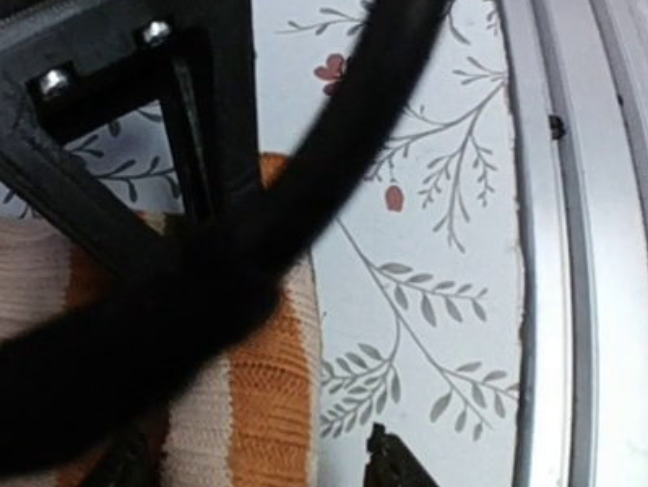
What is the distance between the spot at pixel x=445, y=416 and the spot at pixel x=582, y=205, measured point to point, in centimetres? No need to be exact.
8
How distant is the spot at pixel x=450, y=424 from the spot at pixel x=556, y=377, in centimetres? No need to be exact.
3
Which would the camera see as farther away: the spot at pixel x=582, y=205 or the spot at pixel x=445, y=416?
spot at pixel x=582, y=205
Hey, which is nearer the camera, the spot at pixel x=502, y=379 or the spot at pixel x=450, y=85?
spot at pixel x=502, y=379
